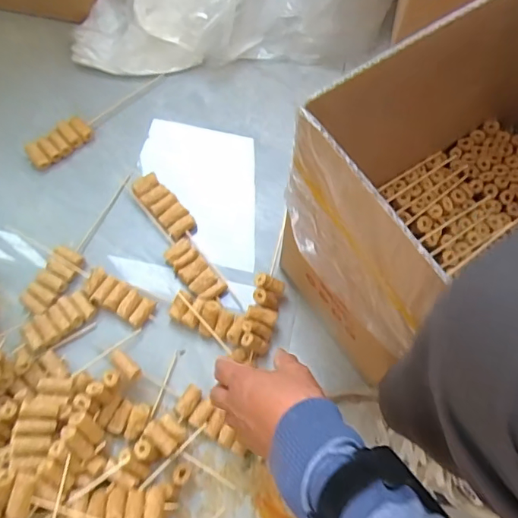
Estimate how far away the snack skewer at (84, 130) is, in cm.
70.2
